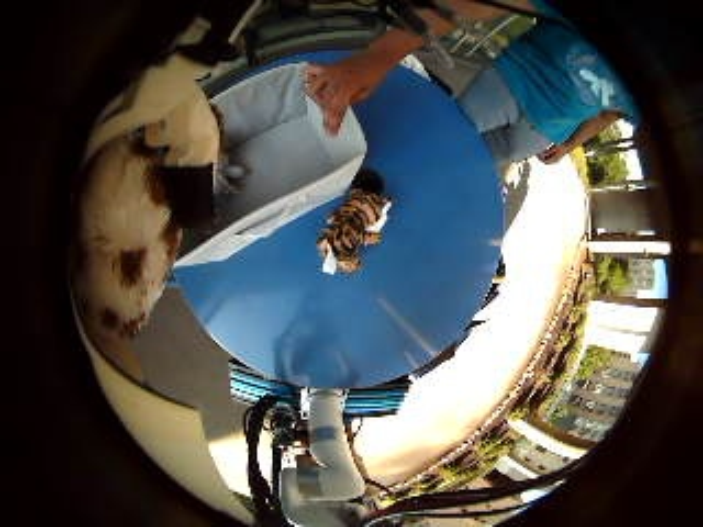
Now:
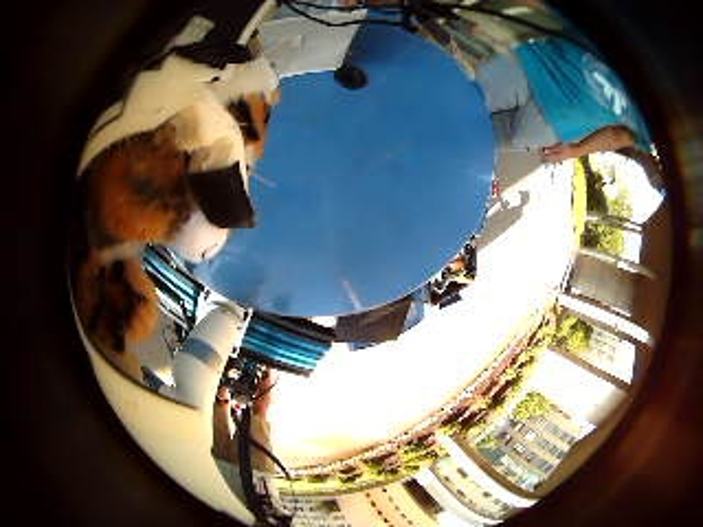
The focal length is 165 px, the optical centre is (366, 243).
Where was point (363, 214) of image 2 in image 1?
[416, 301]
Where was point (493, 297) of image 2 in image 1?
[527, 278]
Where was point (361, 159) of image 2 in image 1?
[403, 262]
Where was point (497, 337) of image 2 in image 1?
[542, 310]
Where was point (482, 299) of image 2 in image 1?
[517, 285]
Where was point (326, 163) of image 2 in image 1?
[378, 278]
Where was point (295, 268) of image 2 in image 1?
[378, 356]
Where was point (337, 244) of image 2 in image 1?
[403, 330]
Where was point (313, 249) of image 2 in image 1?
[387, 339]
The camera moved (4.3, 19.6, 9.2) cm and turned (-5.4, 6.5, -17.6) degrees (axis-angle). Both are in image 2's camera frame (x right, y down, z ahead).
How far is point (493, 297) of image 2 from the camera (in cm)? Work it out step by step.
Same point in image 1: (527, 278)
Lens distortion: too large to triangulate
Estimated depth ≈ 198.0 cm
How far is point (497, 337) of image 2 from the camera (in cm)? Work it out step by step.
Same point in image 1: (542, 310)
Lens distortion: too large to triangulate
Estimated depth ≈ 239.0 cm
